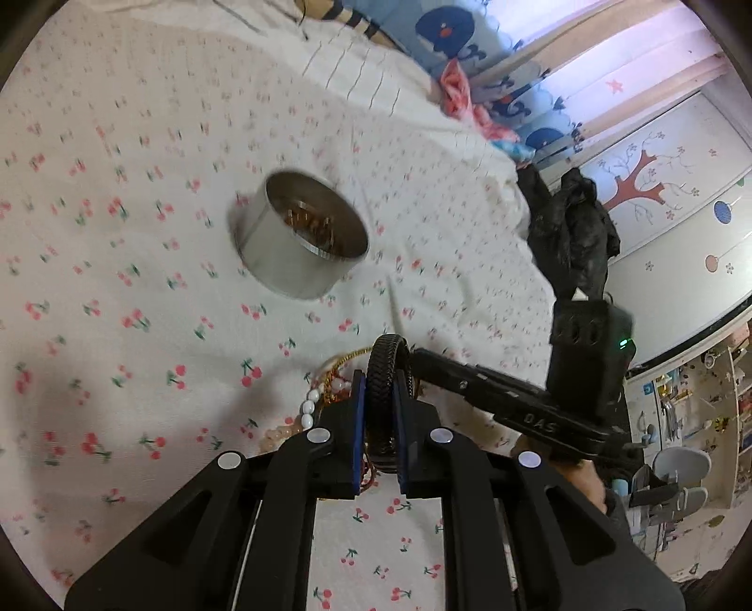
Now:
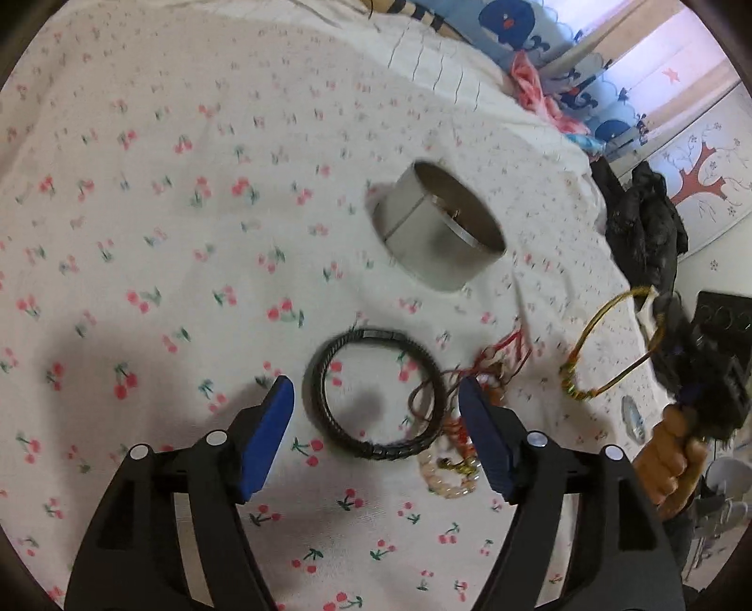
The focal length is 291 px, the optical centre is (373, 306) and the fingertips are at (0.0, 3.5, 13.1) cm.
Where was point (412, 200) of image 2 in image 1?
[258, 212]
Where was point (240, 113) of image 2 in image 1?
[129, 132]
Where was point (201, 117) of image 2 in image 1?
[95, 138]
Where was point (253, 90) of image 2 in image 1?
[148, 107]
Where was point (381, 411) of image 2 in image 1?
[223, 413]
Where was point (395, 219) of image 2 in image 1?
[248, 229]
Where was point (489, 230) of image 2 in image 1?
[356, 236]
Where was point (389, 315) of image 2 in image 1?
[232, 321]
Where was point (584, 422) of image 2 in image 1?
[479, 429]
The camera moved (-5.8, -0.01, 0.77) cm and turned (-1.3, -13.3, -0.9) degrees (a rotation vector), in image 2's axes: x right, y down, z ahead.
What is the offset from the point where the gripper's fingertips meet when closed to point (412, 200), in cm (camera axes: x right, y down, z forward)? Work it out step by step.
In image 1: (258, 212)
Lens distortion: too large to triangulate
Estimated depth ≈ 18.0 cm
Right of the camera ≈ 2.5 cm
Down from the camera ≈ -6.9 cm
Offset = (right, down, depth) − fingertips = (2.5, -6.9, 18.0) − (0.0, 3.5, 13.1) = (2.5, -10.4, 4.9) cm
Would the fingertips close on that exact spot? no
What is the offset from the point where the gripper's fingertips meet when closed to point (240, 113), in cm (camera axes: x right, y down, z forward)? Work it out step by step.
In image 1: (129, 132)
Lens distortion: too large to triangulate
Estimated depth ≈ 17.1 cm
Right of the camera ≈ -10.4 cm
Down from the camera ≈ -15.0 cm
Offset = (right, down, depth) − fingertips = (-10.4, -15.0, 17.1) − (0.0, 3.5, 13.1) = (-10.4, -18.5, 4.0) cm
Would the fingertips close on that exact spot? no
